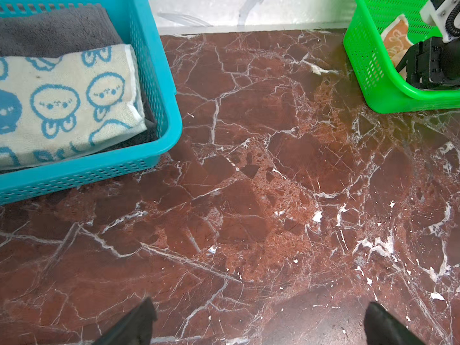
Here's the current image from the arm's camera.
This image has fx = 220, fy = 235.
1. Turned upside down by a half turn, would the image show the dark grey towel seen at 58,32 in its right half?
yes
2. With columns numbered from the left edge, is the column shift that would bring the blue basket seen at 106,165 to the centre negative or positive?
positive
